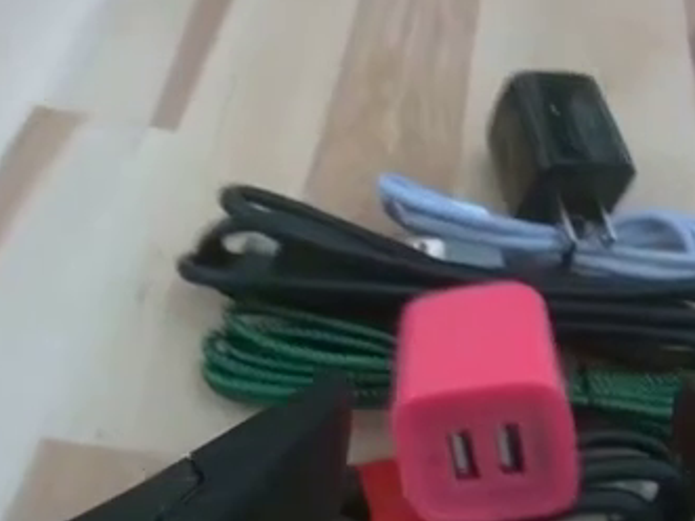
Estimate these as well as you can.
If a gradient fades the image to black at its top edge, which of the red charger or the black plug would be dimmed more? Return JSON.
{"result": "the black plug"}
In pixel coordinates with the origin at the top-left and y increasing downward, which has the smaller y value: the black plug or the red charger? Return JSON.
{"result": "the black plug"}
If something moved straight from the lens to each object at the same pace, which trip, to the red charger or the black plug, would be quicker? Return JSON.
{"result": "the red charger"}
To slip past the red charger without contact, should the gripper travel along the left or right part of the frame? Return JSON.
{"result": "left"}
